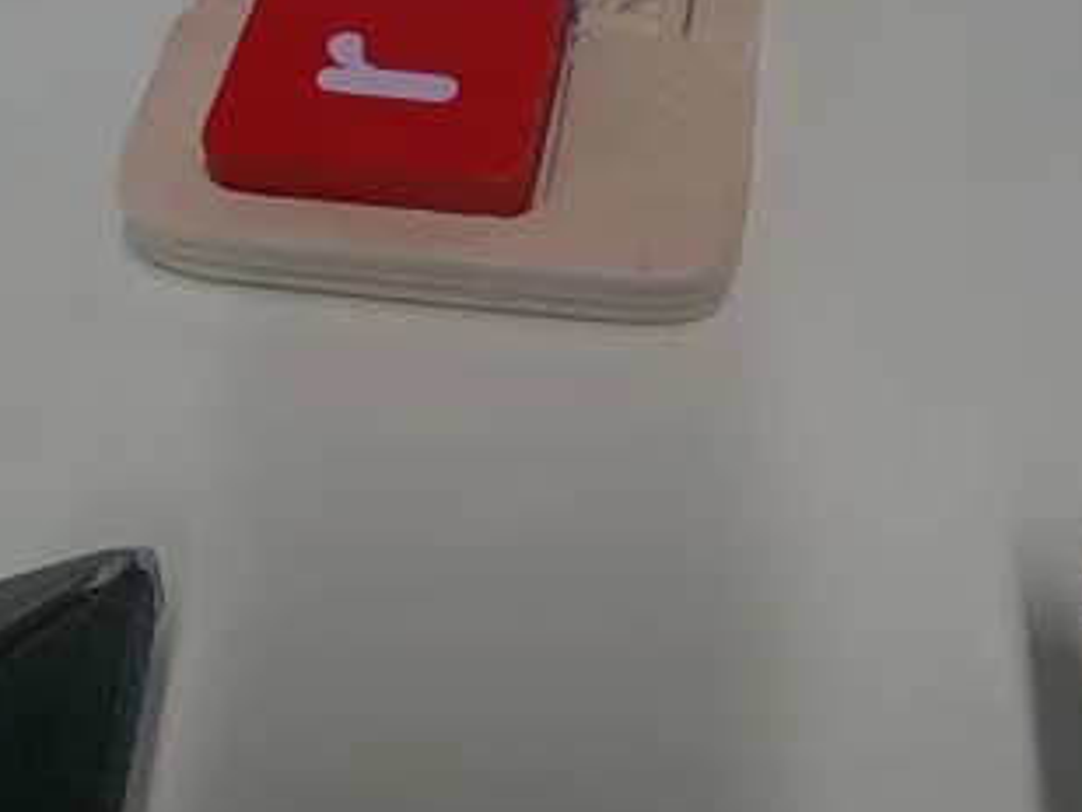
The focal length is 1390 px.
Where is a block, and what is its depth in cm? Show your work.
Location: (390, 78)
Edges: (228, 63), (556, 94)
Apparent span = √((556 − 228)² + (94 − 63)²) = 329 px
Physical span ≈ 3.2 cm
Distance = focal length × physical span ÷ apparent span = 1390 × 3.2 ÷ 329 = 13.5 cm
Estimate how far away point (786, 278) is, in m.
0.13
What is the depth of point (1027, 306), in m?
0.13
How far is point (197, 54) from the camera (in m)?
0.14
